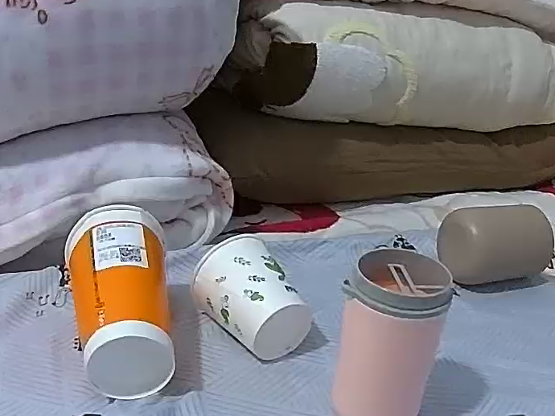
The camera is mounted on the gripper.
Q1. Which way, up or down in the image, would the white printed paper cup at pixel (x=252, y=307) have to slide to end up at the taupe cup at pixel (x=493, y=244)?
A1. up

Q2. Would moving the taupe cup at pixel (x=493, y=244) left or right bring it to the horizontal centre of the image?
A2. left

Q3. in this photo, which way does the white printed paper cup at pixel (x=252, y=307) have to slide to end up at the orange cup at pixel (x=121, y=302): right or left?
A3. left

Q4. To get to the orange cup at pixel (x=121, y=302) in this view, which way must the pink cup at pixel (x=388, y=351) slide, left or right?
A4. left

